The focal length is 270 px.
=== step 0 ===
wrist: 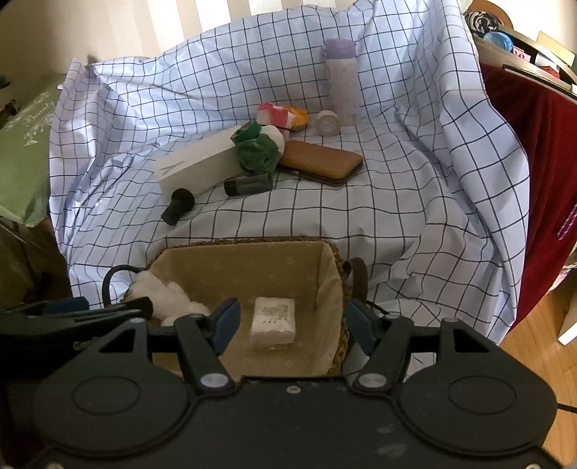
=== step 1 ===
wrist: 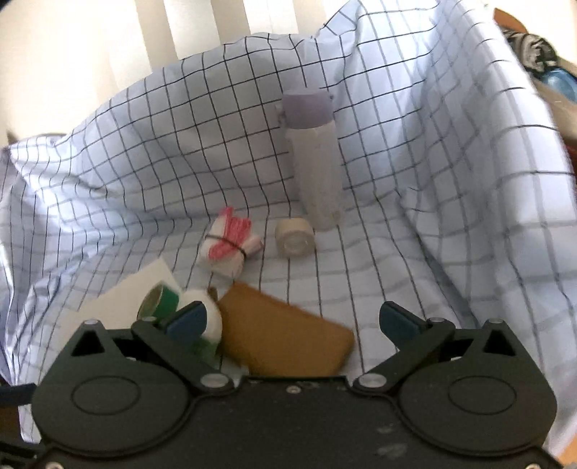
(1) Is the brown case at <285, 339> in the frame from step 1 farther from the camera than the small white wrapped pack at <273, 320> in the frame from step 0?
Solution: no
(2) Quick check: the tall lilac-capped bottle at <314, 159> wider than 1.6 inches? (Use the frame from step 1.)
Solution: yes
